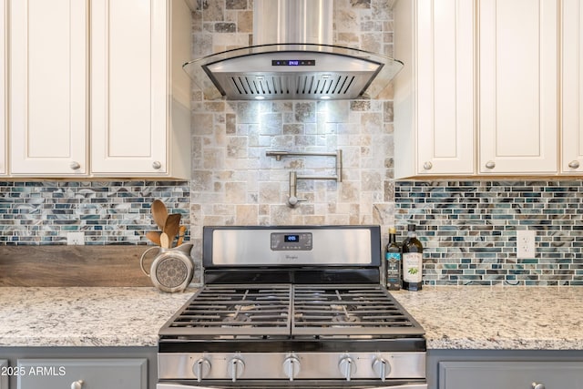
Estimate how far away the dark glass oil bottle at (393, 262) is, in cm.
173.1
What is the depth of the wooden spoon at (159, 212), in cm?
172.9
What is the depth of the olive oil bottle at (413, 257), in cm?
172.7
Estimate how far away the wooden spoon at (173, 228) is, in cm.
171.8
